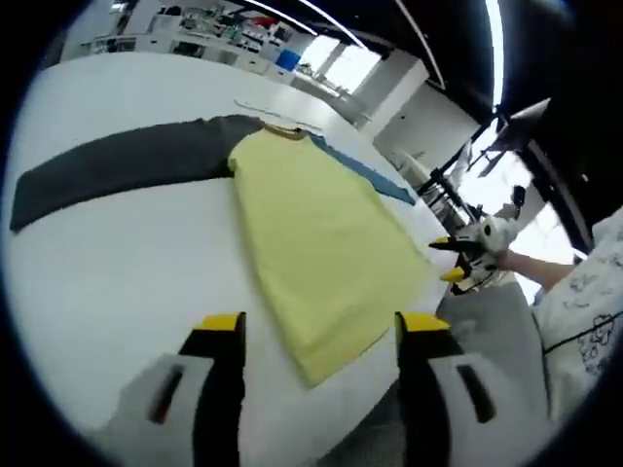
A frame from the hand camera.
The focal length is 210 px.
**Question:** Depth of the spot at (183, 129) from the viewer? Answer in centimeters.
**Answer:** Maybe 22.7 centimeters.

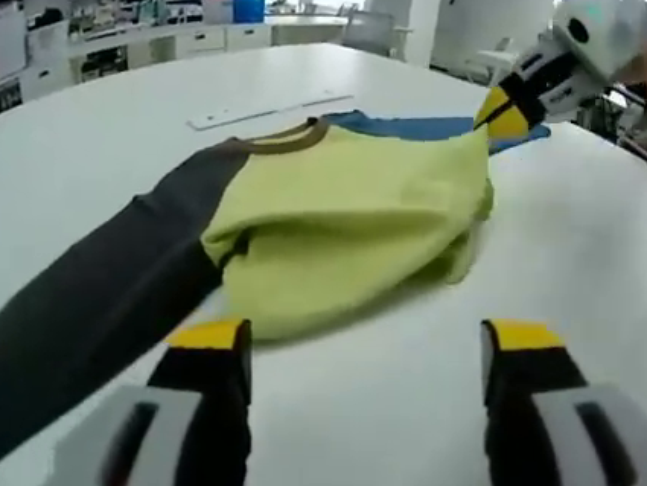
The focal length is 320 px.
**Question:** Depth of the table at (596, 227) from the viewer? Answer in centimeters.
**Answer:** Maybe 26.9 centimeters.

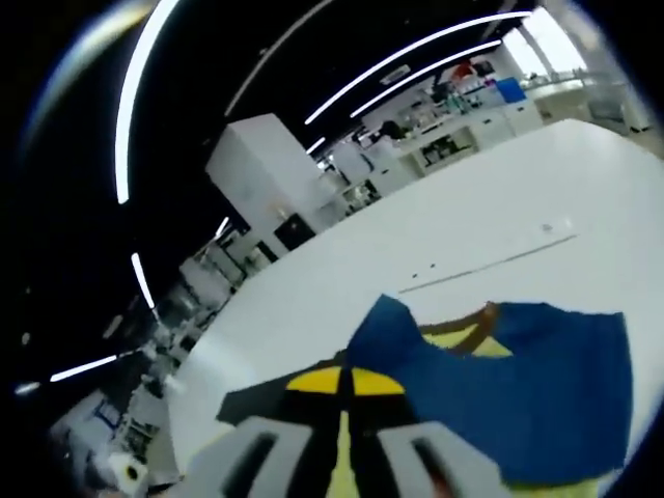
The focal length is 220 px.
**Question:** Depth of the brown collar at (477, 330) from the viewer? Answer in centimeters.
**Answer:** Maybe 19.5 centimeters.

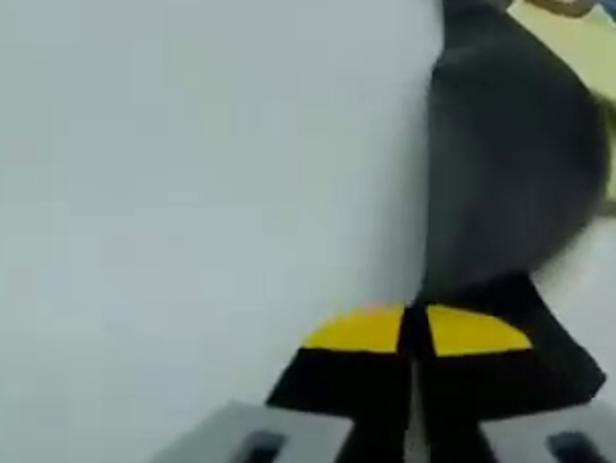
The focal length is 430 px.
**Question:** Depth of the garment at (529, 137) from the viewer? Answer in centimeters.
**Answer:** Maybe 17.7 centimeters.

